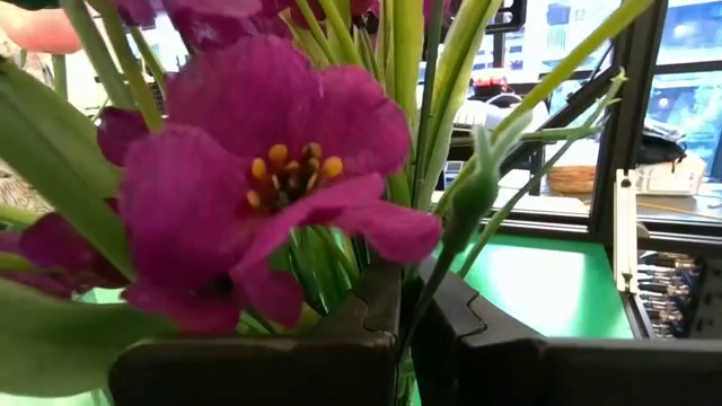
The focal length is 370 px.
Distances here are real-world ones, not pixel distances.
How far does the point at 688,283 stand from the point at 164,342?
63.6 cm

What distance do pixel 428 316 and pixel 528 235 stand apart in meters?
0.561

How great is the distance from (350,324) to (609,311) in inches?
17.45

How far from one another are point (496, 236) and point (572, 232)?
0.108 metres

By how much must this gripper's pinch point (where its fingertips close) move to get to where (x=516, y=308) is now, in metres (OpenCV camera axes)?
(0.165, 0.098, 0.312)

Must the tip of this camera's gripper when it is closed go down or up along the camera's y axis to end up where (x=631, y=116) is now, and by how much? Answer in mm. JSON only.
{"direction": "up", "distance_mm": 129}

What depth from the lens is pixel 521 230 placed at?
0.582m

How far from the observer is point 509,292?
45.0 cm

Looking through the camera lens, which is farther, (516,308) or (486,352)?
(516,308)

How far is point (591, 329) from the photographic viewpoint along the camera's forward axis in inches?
14.83

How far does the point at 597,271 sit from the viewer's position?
473 mm

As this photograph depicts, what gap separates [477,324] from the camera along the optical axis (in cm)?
6.4

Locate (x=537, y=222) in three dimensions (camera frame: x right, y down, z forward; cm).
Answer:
(27.8, 2.5, 58.7)

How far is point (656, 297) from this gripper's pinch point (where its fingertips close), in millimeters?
524

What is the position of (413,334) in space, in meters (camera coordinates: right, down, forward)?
(0.011, 0.030, 0.085)

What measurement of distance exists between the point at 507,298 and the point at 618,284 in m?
0.130

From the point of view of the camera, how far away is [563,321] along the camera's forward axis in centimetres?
39.1

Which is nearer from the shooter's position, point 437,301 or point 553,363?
point 553,363

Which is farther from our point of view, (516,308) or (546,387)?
(516,308)

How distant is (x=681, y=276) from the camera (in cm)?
48.3

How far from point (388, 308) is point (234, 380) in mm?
38

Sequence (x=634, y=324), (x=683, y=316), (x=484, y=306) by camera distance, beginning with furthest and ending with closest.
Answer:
(x=683, y=316) → (x=634, y=324) → (x=484, y=306)

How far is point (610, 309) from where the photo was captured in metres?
0.403

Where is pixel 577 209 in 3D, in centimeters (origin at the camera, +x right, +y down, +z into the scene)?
(33.9, 0.3, 58.0)

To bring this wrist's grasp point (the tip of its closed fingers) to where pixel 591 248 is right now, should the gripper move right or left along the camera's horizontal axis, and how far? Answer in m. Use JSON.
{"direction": "right", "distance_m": 0.318}

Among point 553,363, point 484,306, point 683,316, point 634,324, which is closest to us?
point 553,363

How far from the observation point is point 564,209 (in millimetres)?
590
